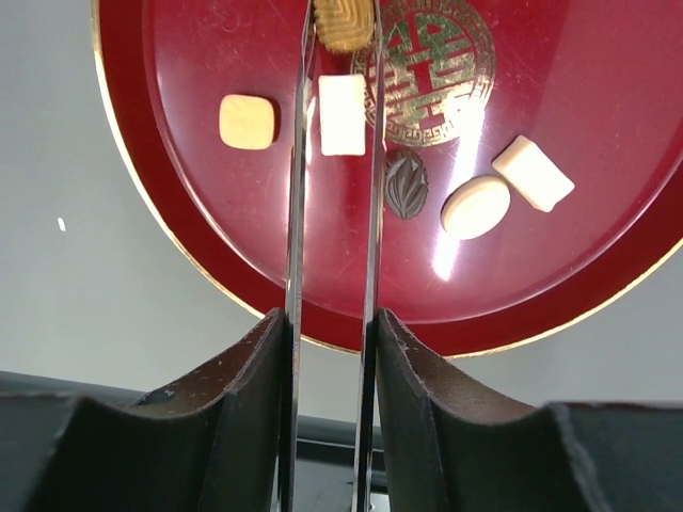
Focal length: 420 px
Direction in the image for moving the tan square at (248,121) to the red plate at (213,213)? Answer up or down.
down

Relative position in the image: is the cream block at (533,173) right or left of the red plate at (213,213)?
right

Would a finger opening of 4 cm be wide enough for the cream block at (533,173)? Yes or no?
yes

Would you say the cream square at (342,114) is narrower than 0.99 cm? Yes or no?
no

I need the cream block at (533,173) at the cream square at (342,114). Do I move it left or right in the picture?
left

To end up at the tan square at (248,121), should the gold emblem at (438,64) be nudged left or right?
left

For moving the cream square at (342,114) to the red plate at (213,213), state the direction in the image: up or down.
down

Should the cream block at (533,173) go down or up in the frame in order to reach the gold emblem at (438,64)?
up

